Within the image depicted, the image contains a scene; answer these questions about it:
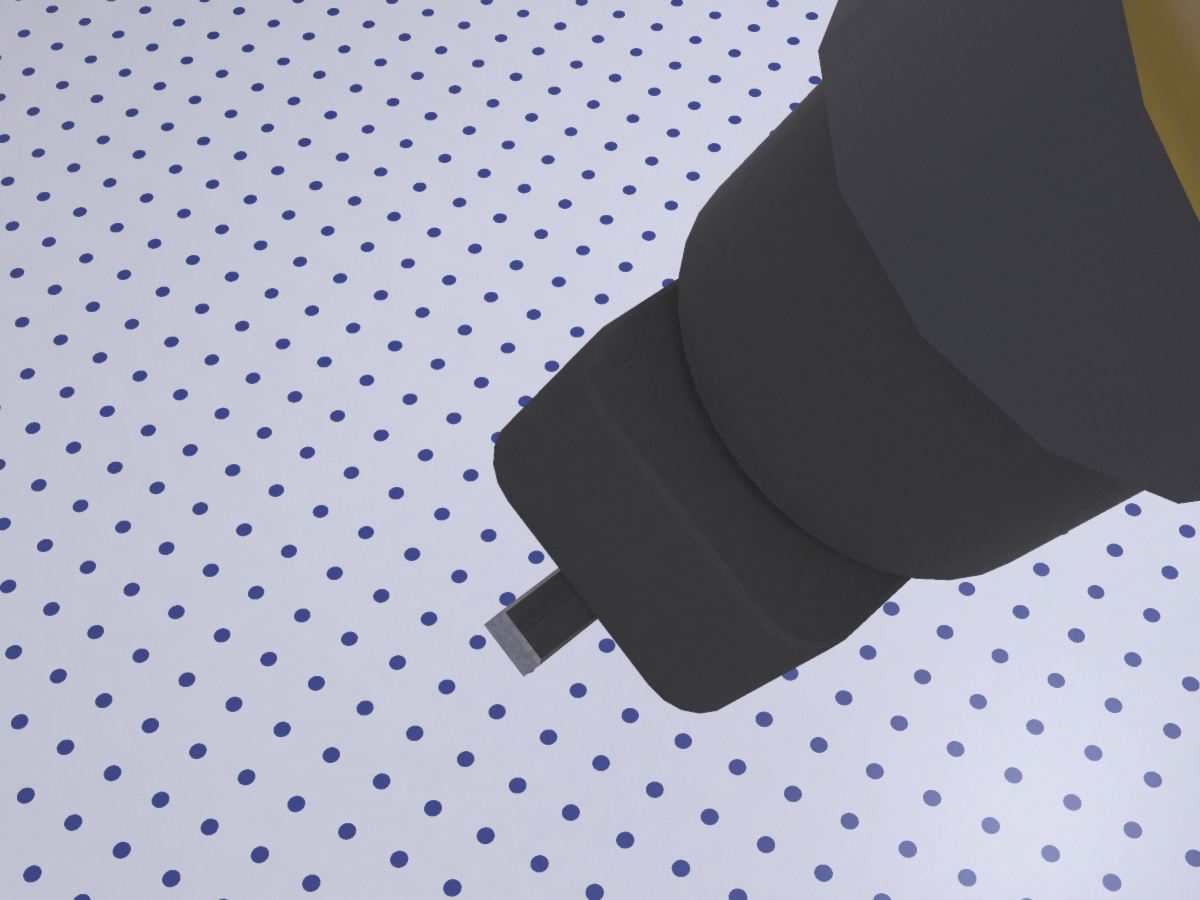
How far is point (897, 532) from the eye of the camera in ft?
0.664

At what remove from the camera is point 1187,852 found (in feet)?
5.022

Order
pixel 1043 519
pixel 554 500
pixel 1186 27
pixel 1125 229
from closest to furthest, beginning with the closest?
pixel 1186 27 → pixel 1125 229 → pixel 1043 519 → pixel 554 500

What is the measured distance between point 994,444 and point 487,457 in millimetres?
1645

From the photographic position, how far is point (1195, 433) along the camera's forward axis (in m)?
0.164

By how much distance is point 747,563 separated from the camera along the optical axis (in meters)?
0.206

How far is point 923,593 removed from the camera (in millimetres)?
1703

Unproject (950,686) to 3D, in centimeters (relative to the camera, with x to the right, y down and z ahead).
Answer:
(33.7, 22.7, 163.9)

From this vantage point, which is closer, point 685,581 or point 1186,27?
point 1186,27

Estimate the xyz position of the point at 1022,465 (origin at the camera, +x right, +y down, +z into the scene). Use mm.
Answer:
(46, 2, 186)

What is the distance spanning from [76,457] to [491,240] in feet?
1.760

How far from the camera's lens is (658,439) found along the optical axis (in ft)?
0.681

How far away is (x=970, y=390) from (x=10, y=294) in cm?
195.1

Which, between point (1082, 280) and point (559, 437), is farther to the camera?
point (559, 437)

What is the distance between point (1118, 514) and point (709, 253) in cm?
163.5

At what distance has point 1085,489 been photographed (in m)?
0.190

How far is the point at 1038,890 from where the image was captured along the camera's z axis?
151.2 centimetres

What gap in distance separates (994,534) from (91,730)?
1.550 metres

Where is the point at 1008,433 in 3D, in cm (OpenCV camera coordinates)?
(4.3, -0.2, 18.1)

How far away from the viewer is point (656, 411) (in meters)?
0.209

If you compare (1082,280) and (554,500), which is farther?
(554,500)

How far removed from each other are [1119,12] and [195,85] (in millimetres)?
2177

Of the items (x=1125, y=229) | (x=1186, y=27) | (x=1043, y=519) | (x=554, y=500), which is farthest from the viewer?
(x=554, y=500)
